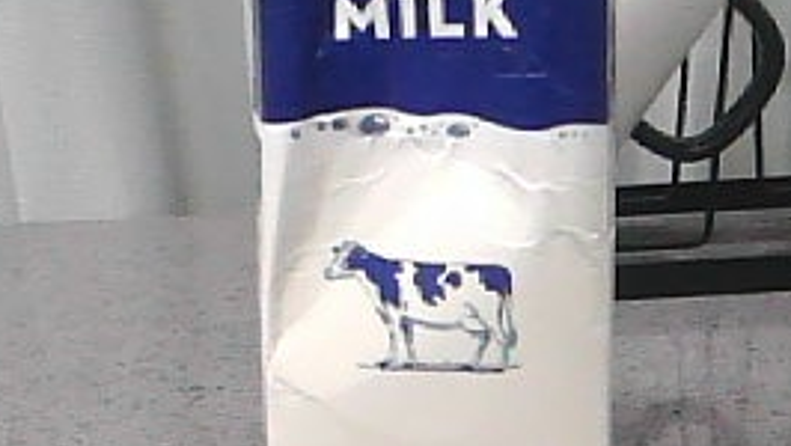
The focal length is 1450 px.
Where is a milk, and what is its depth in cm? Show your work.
Pixel: (438, 215)
Edge pixels: (263, 193), (611, 193)
Size in pixels = 611 − 263 = 348 px
Real size ≈ 6.9 cm
Depth = focal length × real size / size in pixels = 1450 × 6.9 / 348 = 28.8 cm
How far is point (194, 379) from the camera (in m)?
0.49
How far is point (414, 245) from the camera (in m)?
0.29
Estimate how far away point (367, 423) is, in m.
0.30
